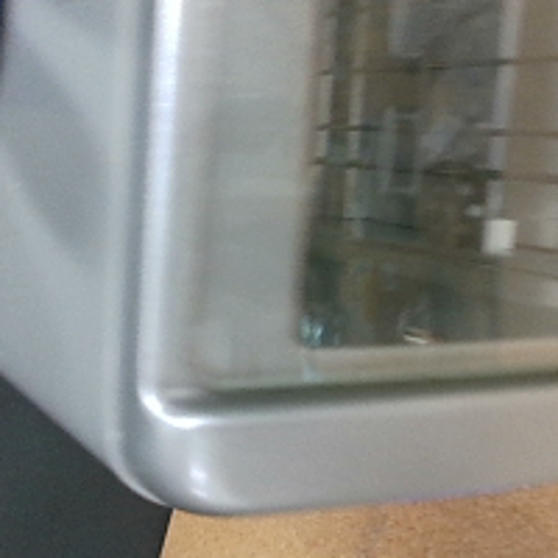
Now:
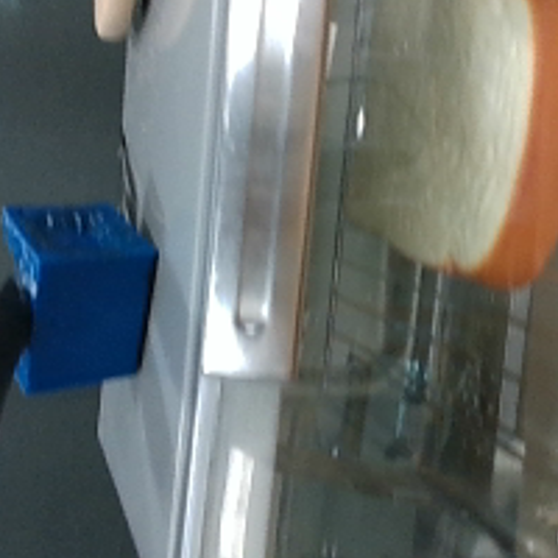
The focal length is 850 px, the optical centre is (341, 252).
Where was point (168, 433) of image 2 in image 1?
[81, 133]
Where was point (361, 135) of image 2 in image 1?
out of view
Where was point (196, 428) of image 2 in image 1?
[157, 73]
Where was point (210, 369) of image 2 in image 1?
out of view
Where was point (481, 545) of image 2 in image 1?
[551, 302]
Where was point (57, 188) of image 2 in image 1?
out of view
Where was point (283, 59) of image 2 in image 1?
out of view
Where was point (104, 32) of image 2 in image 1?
out of view
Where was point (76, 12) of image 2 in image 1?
out of view
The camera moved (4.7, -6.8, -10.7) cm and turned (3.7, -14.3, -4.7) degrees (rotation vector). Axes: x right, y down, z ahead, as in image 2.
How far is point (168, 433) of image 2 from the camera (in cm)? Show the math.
Same point in image 1: (81, 133)
Lens distortion: small
Without the rotation = (81, 133) rotated by (-3.7, 14.3, 4.7) degrees = (309, 181)
Disparity in y = 181 - 433 = -252 px
Pixels from centre = 181 - 252 = -71 px
Depth = (focal length · move down - pixels from centre · move ahead) / disparity = (850 · (-6.8) - (-71) · (-10.7)) / (-252) = (-5780 - 759.7) / (-252) = -6539.7 / (-252) = 26.0 cm
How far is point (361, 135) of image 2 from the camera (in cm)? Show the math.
Same point in image 1: out of view, so can't triangulate
Depth by eye ≈ 36.6 cm
